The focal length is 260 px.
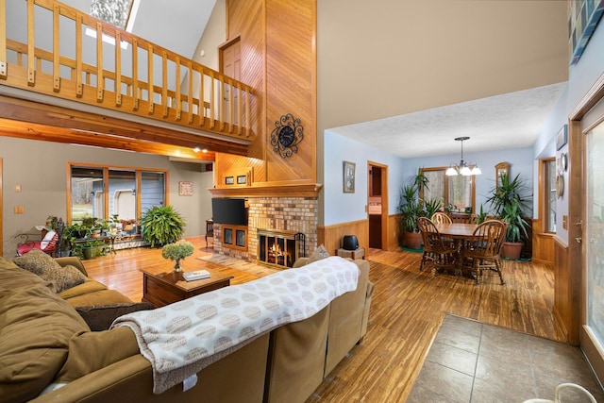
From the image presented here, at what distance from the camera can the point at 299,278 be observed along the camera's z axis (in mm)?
1566

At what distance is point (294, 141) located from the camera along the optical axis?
14.8 feet

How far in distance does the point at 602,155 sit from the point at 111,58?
8.10 meters

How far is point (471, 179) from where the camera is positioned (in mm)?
5969

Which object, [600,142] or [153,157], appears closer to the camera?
[600,142]

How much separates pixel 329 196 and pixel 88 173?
611 centimetres

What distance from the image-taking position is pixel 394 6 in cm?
338

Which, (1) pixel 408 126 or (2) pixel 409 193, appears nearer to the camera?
(1) pixel 408 126

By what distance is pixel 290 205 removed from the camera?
15.2ft

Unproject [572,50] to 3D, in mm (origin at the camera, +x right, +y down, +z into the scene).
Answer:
(2327, -1299, 2225)

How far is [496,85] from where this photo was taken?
275 centimetres

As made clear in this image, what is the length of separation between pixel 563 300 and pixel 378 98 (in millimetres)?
2969

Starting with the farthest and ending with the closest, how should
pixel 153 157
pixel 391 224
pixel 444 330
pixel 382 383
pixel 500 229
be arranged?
pixel 153 157 > pixel 391 224 > pixel 500 229 > pixel 444 330 > pixel 382 383

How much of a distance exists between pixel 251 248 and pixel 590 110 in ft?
16.1

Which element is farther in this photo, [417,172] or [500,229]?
[417,172]

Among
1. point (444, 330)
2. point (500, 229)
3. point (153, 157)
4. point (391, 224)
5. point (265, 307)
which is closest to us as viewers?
point (265, 307)

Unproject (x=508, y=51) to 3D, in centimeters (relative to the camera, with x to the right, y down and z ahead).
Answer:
(215, -156, 269)

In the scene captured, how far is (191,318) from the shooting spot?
3.46 ft

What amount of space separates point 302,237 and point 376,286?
1.42 m

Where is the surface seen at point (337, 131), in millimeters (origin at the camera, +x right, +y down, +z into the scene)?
(582, -1148, 4250)

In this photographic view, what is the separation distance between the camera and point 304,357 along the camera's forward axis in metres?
1.49

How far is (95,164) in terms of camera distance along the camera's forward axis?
6344mm

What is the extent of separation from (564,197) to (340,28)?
351 centimetres
